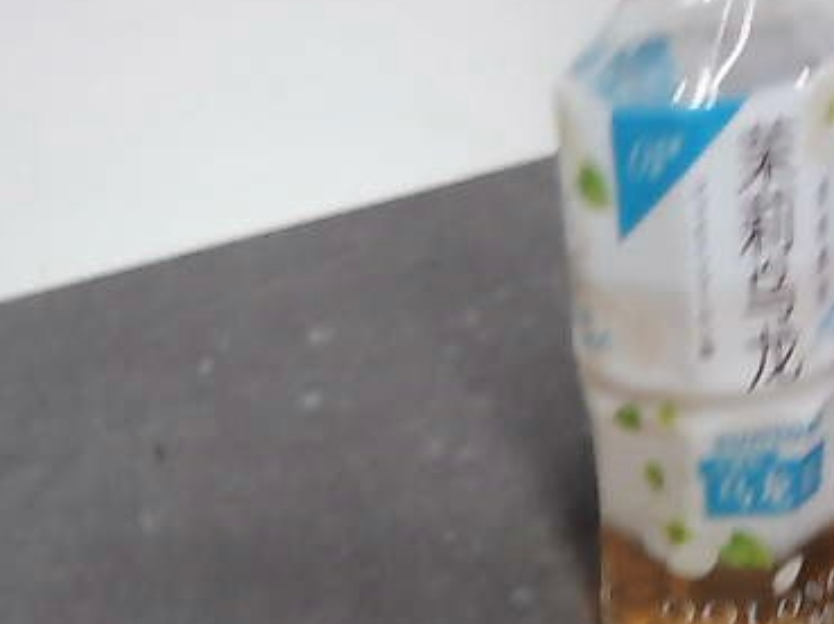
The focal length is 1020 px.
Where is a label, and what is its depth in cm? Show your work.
Position in the image: (710, 220)
Edge pixels: (710, 107), (729, 391)
Apparent span = √((729 - 710)² + (391 - 107)²) = 285 px
True span ≈ 6.1 cm
Distance = focal length · true span / apparent span = 1020 · 6.1 / 285 = 21.8 cm
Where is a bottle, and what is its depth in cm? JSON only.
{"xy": [710, 107], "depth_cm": 19.7}
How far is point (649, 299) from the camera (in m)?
0.221
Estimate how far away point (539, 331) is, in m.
0.497
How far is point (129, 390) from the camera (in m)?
0.544
